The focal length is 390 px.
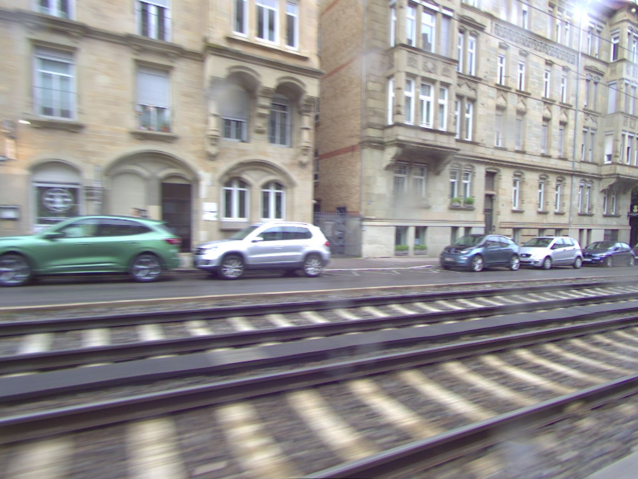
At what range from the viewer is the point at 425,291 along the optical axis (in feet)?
28.3

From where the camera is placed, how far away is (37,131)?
42.0 feet

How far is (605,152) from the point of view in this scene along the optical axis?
28.8 m

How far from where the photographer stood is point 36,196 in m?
13.3

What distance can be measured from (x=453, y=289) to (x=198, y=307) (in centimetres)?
569

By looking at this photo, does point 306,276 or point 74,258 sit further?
point 306,276

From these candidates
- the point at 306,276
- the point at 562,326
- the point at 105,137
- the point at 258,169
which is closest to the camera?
the point at 562,326

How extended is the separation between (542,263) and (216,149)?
15716 millimetres

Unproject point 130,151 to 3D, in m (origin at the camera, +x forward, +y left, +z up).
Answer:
(14.12, 6.65, 2.97)

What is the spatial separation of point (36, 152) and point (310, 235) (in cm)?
908

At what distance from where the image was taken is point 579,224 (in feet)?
91.5

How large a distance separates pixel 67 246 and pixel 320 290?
20.0 ft

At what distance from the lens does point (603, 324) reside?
652cm

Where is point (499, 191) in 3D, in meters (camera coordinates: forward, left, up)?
(23.78, -11.12, 2.83)

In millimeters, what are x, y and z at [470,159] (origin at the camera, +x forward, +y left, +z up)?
(22255, -8678, 4385)

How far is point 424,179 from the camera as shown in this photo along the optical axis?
68.5ft

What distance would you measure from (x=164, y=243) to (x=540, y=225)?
2475 centimetres

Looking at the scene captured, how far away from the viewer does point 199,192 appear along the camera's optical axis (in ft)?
50.1

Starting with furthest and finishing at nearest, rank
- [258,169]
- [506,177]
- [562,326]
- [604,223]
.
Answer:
[604,223], [506,177], [258,169], [562,326]

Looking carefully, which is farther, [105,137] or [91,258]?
[105,137]

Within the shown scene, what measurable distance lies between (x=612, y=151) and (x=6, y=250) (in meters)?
34.7

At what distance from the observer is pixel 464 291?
922cm

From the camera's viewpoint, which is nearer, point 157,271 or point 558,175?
point 157,271
